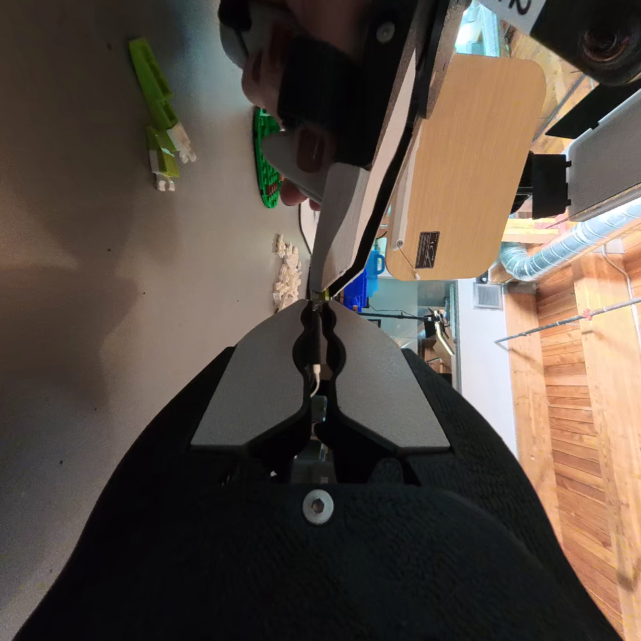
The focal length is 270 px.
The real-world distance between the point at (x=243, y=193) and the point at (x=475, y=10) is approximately 6.339 metres.
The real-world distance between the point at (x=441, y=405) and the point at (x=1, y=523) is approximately 0.116 metres.
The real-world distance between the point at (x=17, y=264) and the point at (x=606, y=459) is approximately 3.594 metres.
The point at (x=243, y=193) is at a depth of 0.197 metres.
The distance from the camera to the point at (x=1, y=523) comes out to 0.067 metres.
